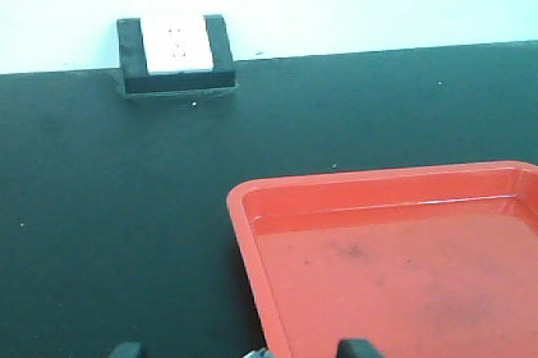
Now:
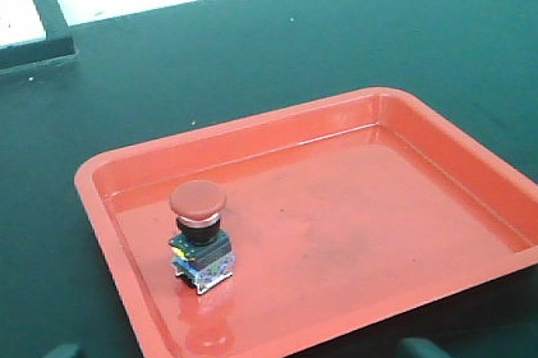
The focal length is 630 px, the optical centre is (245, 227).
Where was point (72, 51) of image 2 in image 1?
[232, 84]
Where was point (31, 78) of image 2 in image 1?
[194, 103]
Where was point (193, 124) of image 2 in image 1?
[334, 167]
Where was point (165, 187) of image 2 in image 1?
[303, 219]
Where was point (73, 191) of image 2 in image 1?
[222, 209]
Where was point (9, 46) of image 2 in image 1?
[181, 72]
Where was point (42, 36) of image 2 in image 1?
[210, 67]
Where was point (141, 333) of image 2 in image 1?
[272, 344]
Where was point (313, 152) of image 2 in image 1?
[446, 212]
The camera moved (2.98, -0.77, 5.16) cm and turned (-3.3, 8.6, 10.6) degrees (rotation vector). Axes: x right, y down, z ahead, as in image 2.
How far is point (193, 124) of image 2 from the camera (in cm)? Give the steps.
Same point in image 1: (334, 167)
Lens distortion: small
With the camera's turn undone = (334, 167) rotated by (3.3, -8.6, -10.6) degrees = (224, 124)
Shift in x = 224 - 193 = 31 px
Pixels from centre = 224 - 245 = -21 px
Depth = (focal length · move right - pixels from centre · move ahead) / shift = (630 · 2.98 - (-21) · 5.16) / 31 = (1877.4 - (-108.36)) / 31 = 1985.76 / 31 = 64.1 cm
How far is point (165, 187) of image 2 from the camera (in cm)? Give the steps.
Same point in image 1: (303, 219)
Lens distortion: small
With the camera's turn undone = (303, 219) rotated by (3.3, -8.6, -10.6) degrees = (203, 181)
Shift in x = 203 - 165 = 38 px
Pixels from centre = 203 - 245 = -42 px
Depth = (focal length · move right - pixels from centre · move ahead) / shift = (630 · 2.98 - (-42) · 5.16) / 38 = (1877.4 - (-216.72)) / 38 = 2094.12 / 38 = 55.1 cm
